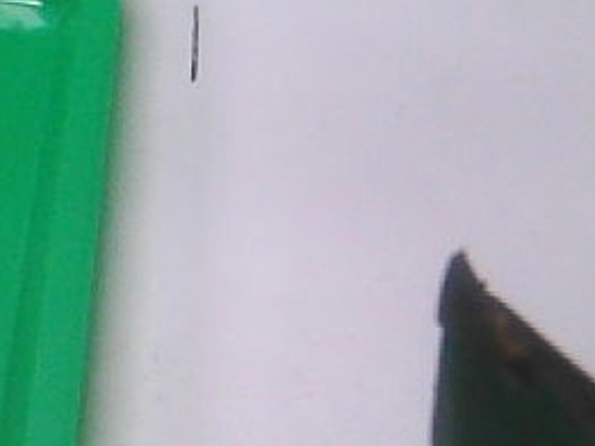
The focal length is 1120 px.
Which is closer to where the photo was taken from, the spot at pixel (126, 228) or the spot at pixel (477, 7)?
the spot at pixel (126, 228)

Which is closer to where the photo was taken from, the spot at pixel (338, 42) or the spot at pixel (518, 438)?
the spot at pixel (518, 438)

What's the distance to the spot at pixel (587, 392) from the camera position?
roughly 9.6 cm

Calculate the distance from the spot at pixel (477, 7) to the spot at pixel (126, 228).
roughly 17.5 cm

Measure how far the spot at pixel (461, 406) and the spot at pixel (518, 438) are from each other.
roughly 1.4 cm

